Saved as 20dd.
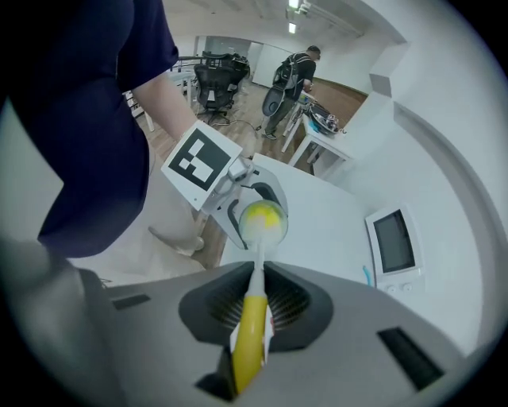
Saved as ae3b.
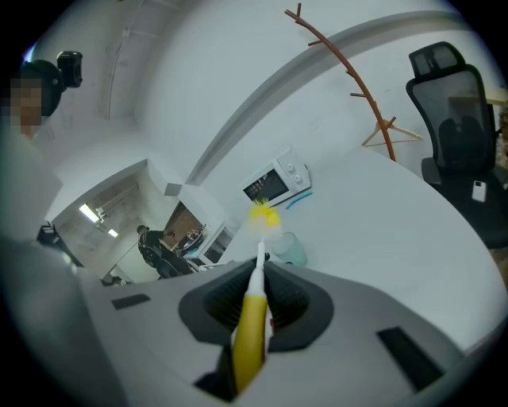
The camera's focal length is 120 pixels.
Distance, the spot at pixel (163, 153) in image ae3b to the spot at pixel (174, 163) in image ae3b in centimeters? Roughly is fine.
27 centimetres

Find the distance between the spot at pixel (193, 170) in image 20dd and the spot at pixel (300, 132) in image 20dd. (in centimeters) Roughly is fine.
292 centimetres

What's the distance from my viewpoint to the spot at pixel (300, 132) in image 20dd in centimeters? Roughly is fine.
240 centimetres

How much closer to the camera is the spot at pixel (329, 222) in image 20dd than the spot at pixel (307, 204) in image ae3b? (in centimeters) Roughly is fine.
10 centimetres

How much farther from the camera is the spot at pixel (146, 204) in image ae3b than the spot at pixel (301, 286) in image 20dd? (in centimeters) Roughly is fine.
275 centimetres

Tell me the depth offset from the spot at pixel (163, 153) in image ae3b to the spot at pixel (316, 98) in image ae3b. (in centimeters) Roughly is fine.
-67 centimetres

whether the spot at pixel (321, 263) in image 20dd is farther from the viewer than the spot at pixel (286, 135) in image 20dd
no

